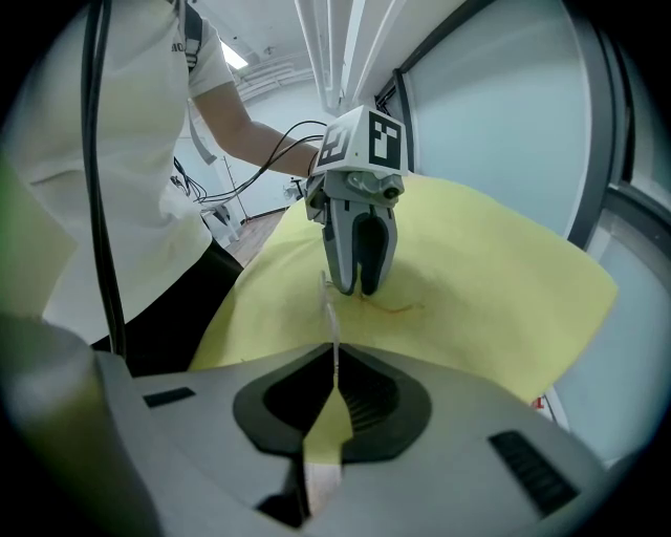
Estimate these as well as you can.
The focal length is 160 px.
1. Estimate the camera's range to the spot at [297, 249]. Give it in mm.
It's roughly 302 millimetres from the lens.
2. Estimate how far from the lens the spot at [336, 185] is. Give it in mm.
I'd say 142 millimetres.
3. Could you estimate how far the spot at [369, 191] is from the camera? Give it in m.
Estimated at 0.151 metres.
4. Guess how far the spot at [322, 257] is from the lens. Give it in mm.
Roughly 266 millimetres from the viewpoint.
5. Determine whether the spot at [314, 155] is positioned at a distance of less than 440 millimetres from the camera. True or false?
true
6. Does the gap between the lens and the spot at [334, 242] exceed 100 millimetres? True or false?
true
